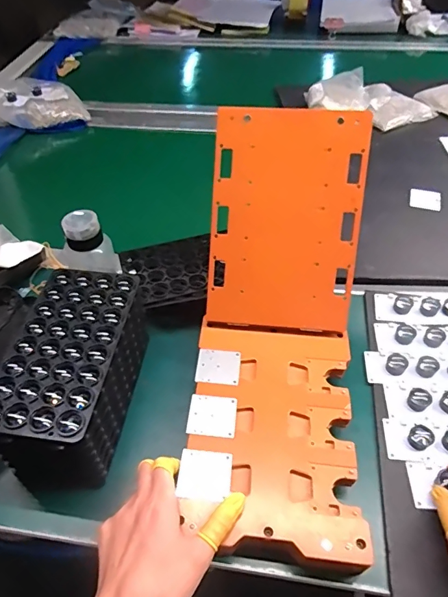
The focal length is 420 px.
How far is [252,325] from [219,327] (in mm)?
39

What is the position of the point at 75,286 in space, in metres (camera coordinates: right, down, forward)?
(-0.159, -0.012, 0.449)

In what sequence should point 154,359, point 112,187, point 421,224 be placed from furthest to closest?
point 112,187 → point 421,224 → point 154,359

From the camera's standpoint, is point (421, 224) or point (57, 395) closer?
point (57, 395)

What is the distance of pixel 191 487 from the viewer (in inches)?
14.88

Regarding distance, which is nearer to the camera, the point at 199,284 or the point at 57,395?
the point at 57,395

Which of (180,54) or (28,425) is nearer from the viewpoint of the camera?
(28,425)

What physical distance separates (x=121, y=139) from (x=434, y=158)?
638 millimetres

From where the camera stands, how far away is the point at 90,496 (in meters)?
0.402

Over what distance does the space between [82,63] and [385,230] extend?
0.998m

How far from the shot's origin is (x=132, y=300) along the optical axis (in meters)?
0.439

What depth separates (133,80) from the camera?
1.298 m

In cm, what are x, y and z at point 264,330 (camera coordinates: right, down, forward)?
(4.7, 3.8, 49.5)

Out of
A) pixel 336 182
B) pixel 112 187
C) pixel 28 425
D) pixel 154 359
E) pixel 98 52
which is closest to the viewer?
pixel 28 425

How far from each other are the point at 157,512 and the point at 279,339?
9.01 inches

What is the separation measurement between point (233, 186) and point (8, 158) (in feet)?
2.140

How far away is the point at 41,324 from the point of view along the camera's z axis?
16.26 inches

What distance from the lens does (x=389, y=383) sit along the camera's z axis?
485mm

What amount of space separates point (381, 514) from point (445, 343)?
0.231 metres

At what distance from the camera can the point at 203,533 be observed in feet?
1.110

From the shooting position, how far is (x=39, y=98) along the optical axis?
916 millimetres

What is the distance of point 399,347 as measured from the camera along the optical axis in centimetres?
52.1

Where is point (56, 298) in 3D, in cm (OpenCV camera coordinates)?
(-17.6, 0.0, 43.7)
